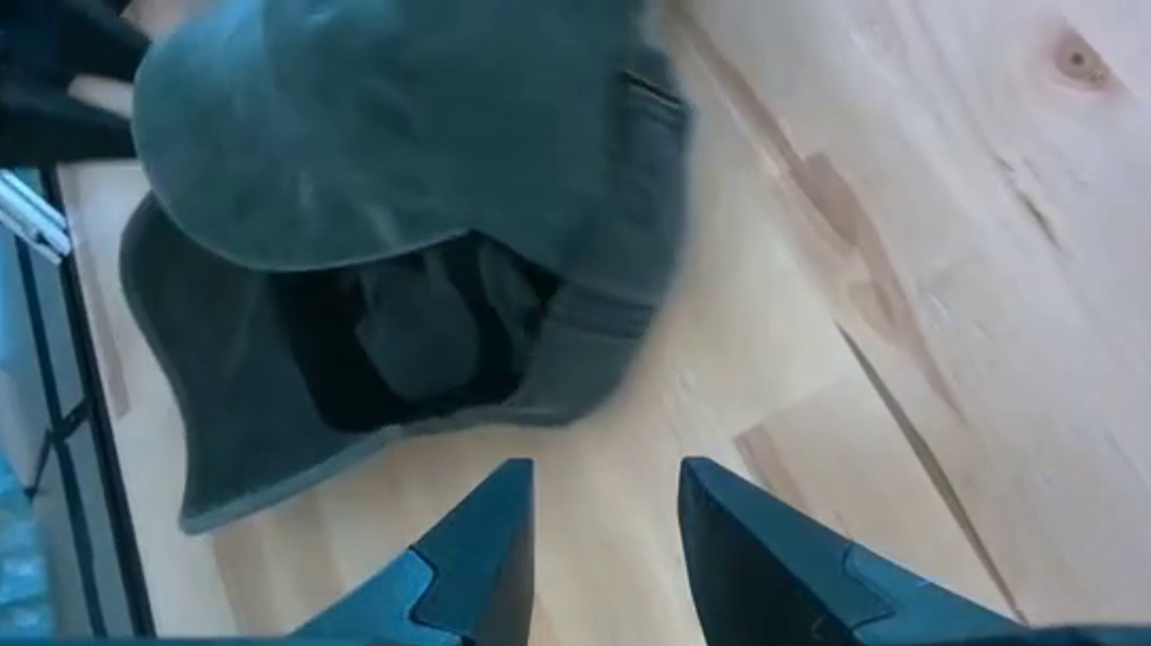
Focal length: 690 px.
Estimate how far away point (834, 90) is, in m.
0.209
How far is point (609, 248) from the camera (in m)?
0.214
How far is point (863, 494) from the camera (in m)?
0.196
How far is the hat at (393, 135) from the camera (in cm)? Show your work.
Actual size ≈ 13.9 cm
Edges: (136, 135), (607, 135)
Size in the image = 607 - 136 = 471 px
Distance = focal length * actual size / size in the image = 690 * 13.9 / 471 = 20.4 cm
